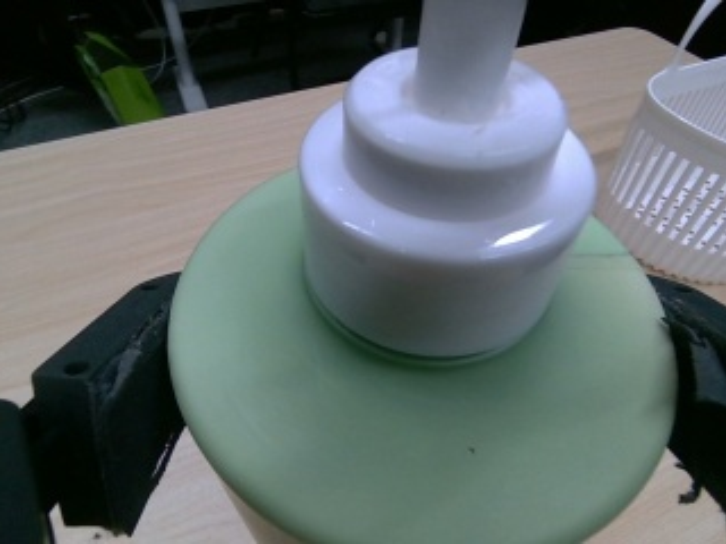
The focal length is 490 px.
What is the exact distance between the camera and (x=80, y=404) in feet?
0.198

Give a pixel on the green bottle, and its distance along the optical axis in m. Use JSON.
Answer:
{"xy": [418, 418], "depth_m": 0.061}

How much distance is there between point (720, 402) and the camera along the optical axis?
0.207ft

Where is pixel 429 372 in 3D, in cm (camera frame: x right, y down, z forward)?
(0.9, 1.3, 6.5)

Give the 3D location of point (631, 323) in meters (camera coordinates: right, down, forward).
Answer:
(0.040, 0.008, 0.072)

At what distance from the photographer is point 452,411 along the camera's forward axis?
62 millimetres

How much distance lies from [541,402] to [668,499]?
0.764 ft

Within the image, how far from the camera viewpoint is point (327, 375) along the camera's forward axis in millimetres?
65

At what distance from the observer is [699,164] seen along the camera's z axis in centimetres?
26.5

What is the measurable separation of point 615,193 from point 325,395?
32.1 cm

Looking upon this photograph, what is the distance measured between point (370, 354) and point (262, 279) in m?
0.021

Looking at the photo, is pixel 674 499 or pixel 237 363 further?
pixel 674 499

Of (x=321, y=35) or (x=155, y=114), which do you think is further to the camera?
(x=321, y=35)

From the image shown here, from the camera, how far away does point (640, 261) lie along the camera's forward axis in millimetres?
329

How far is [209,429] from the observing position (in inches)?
2.45

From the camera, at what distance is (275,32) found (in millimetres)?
1887

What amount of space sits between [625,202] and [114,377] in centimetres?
32.9

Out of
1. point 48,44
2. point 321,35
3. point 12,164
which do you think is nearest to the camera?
point 12,164
